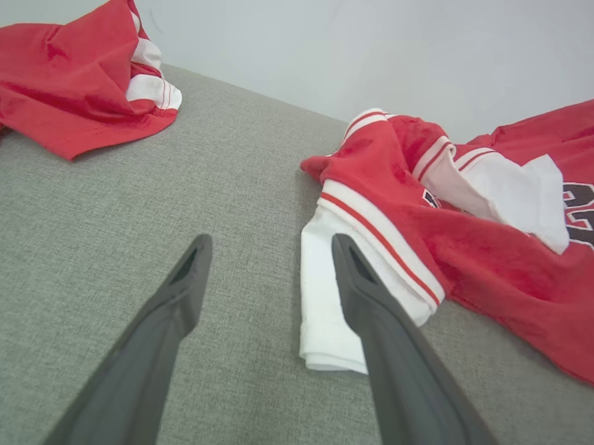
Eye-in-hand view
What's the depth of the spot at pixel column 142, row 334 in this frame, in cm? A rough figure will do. 7 cm.
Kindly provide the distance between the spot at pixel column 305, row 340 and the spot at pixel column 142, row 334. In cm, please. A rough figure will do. 10 cm.
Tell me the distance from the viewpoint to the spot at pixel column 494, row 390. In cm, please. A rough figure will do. 17 cm.
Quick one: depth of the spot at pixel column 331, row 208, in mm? 181 mm.
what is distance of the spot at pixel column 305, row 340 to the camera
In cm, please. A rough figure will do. 15 cm.
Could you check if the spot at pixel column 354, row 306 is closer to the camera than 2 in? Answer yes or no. No.
